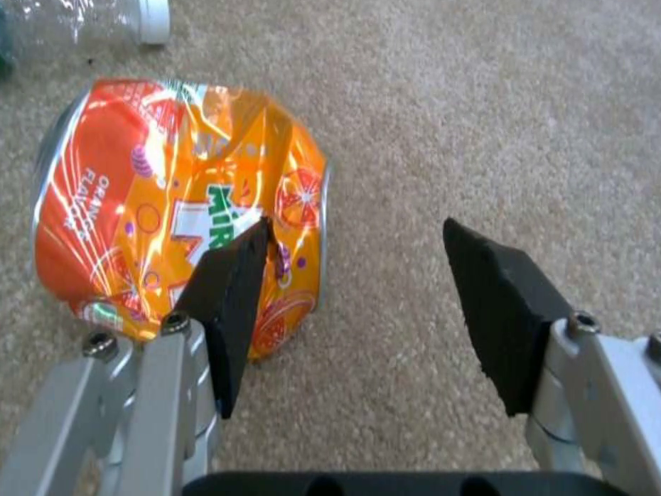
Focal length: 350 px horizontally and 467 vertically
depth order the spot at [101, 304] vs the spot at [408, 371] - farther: the spot at [408, 371]
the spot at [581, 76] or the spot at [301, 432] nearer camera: the spot at [301, 432]
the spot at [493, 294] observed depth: 98 millimeters
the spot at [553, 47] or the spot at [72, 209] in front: the spot at [72, 209]
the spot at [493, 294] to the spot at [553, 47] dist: 337 millimeters
